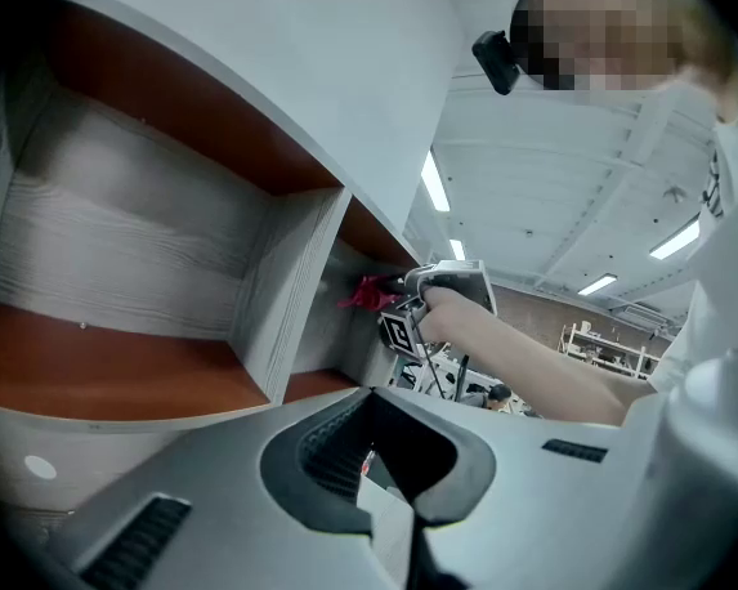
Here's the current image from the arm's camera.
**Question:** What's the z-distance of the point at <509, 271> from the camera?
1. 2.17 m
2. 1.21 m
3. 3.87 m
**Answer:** 3

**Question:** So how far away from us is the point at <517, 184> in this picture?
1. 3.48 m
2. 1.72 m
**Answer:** 2

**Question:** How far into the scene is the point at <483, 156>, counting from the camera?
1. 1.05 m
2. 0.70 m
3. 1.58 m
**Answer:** 3

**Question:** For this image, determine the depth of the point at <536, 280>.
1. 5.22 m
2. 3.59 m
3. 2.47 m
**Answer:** 2

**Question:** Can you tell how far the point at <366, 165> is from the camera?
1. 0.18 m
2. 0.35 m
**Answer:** 2

